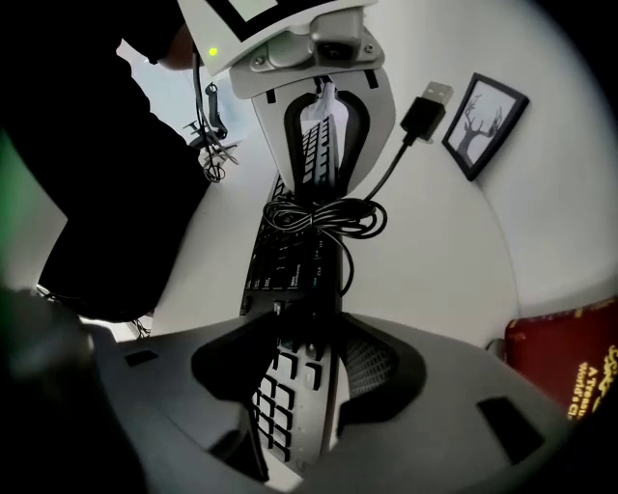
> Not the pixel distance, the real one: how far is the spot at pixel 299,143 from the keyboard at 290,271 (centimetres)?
about 11 centimetres
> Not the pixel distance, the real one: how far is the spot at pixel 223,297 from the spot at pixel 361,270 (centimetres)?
about 18 centimetres
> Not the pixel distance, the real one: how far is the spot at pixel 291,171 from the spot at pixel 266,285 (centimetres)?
about 10 centimetres
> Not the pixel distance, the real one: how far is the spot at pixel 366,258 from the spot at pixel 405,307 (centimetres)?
about 7 centimetres
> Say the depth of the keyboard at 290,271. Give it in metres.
about 0.11 metres
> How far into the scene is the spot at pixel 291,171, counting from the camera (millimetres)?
about 122 millimetres
